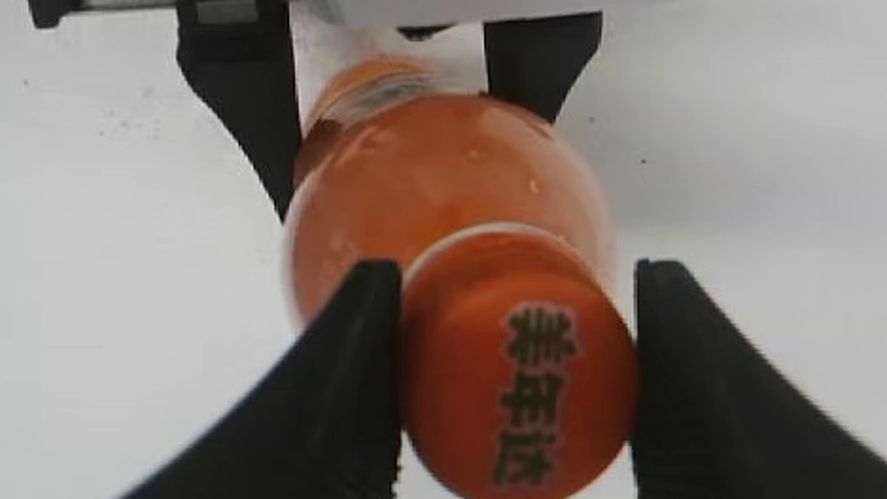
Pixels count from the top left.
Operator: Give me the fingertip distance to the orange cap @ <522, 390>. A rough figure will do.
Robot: ~2 centimetres
